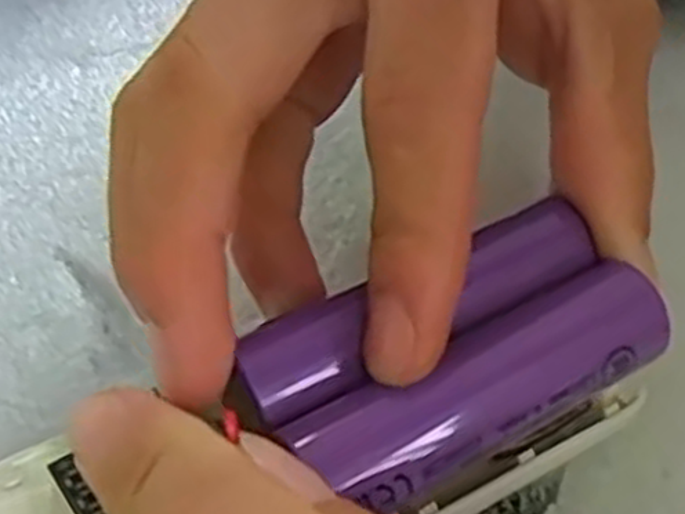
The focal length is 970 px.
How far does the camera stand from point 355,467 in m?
0.136

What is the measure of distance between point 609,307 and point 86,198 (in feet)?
0.380

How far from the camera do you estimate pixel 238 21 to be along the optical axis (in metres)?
0.139

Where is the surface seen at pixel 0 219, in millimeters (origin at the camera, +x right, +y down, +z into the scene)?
(-71, -8, 207)

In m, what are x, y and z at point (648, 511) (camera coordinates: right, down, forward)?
(0.054, 0.045, 0.169)

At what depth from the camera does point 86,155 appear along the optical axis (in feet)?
0.725

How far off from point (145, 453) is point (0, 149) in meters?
0.124

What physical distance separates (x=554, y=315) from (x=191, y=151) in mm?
63

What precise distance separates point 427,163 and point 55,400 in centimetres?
8.5

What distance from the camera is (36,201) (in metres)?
0.211

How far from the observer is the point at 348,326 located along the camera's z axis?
0.151 meters

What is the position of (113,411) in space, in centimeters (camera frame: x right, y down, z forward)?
(-2.9, 2.0, 12.8)

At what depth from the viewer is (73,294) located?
0.643 ft

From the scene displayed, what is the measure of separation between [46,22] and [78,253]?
0.082 meters

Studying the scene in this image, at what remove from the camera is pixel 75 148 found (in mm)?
223

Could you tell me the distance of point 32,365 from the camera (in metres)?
0.183

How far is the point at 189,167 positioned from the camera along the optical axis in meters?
0.136

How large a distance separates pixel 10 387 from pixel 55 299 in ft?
0.071
